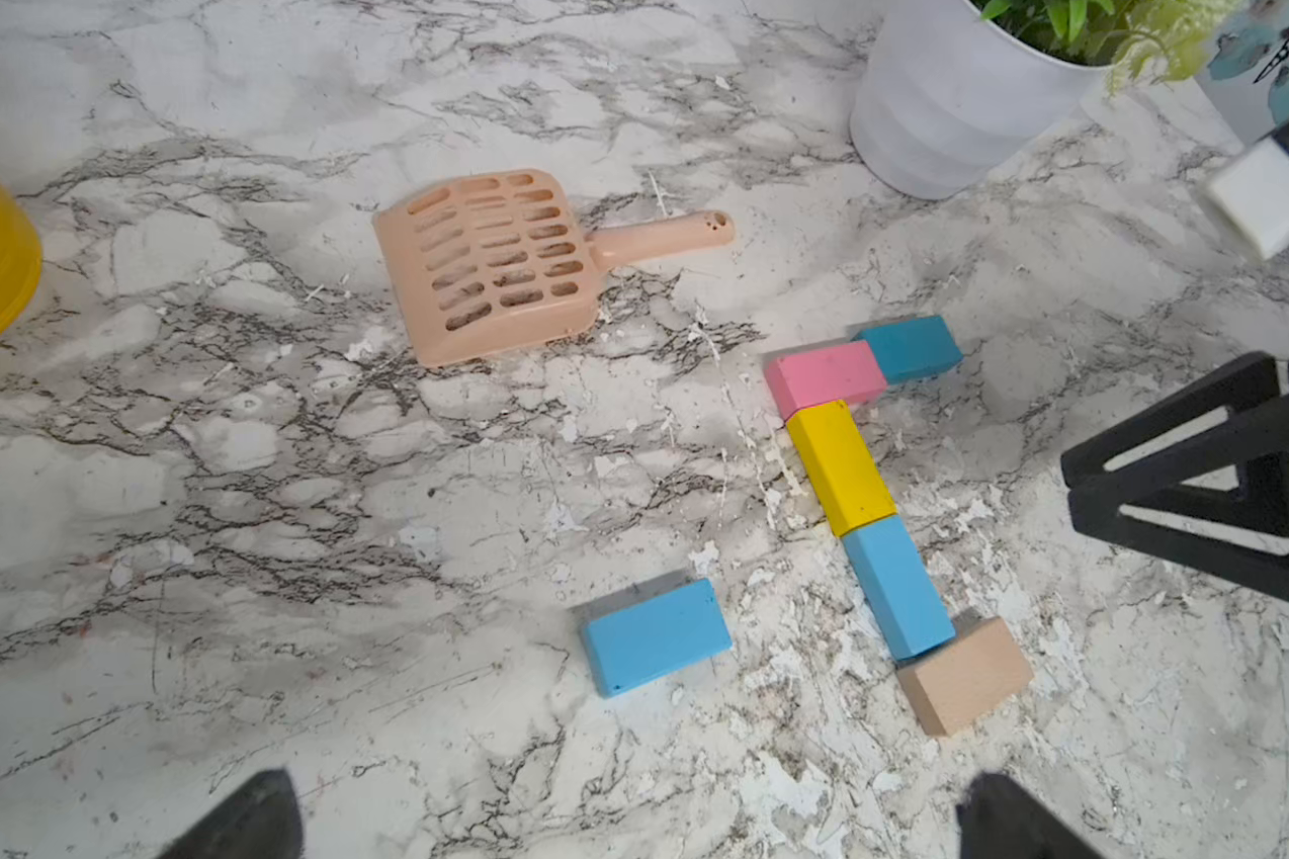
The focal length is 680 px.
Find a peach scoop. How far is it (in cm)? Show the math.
Position in the image: (490, 266)
Endpoints: (541, 171), (579, 333)
Size in pixels = sqrt((579 - 541)^2 + (333 - 171)^2) = 166 px
Actual size: about 8.3 cm
Distance = focal length * actual size / size in pixels = 680 * 8.3 / 166 = 34.0 cm
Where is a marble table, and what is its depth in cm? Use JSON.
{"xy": [116, 552], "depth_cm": 25.6}
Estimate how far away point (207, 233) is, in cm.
31.8
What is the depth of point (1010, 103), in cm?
38.1
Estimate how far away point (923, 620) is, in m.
0.313
